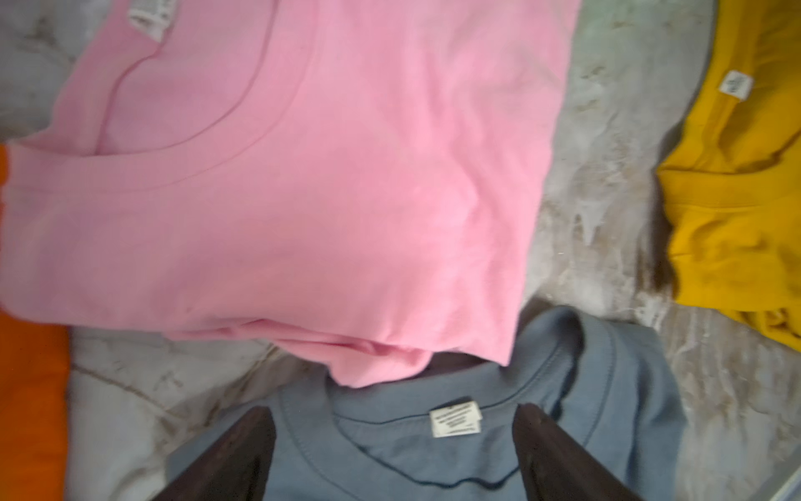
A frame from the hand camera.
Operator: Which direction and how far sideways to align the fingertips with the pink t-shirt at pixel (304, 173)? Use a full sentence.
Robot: Measured left/right from the fingertips, the pink t-shirt at pixel (304, 173) sits 2 in to the left.
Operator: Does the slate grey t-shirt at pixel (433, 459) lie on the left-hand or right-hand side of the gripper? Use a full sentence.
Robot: Compared with the jaws, the slate grey t-shirt at pixel (433, 459) is off to the right.
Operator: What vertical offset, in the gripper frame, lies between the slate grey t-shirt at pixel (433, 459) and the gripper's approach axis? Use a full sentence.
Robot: Looking through the wrist camera, the vertical separation between the gripper's forward line and the slate grey t-shirt at pixel (433, 459) is 3 in down.
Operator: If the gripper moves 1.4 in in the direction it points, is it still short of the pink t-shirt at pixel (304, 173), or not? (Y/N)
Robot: Y.
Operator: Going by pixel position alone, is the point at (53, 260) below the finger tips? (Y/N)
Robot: N.
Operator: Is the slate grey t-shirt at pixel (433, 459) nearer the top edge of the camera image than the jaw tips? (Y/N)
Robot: N.
